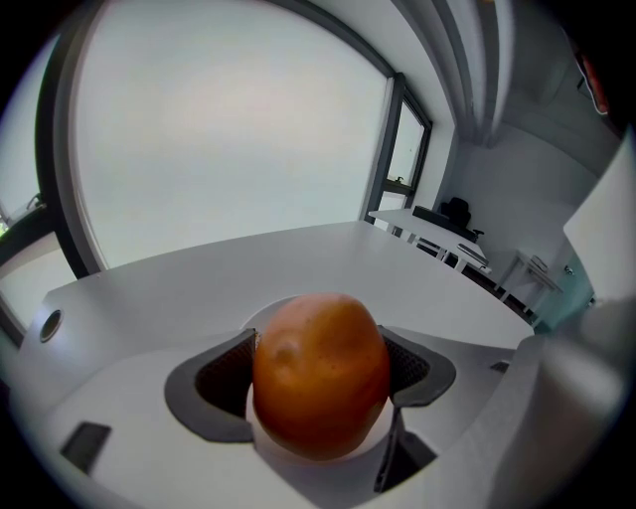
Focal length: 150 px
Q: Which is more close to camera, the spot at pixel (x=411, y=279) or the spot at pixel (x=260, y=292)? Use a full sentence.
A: Out of the spot at pixel (x=411, y=279) and the spot at pixel (x=260, y=292), closest to the camera is the spot at pixel (x=260, y=292).
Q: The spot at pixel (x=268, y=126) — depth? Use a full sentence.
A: From where the picture was taken, the spot at pixel (x=268, y=126) is about 48.3 centimetres away.
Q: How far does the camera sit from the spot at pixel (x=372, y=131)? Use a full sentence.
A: The camera's distance to the spot at pixel (x=372, y=131) comes out to 81.7 centimetres.
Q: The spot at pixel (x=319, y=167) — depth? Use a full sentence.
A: In camera coordinates, the spot at pixel (x=319, y=167) has a depth of 74.2 centimetres.
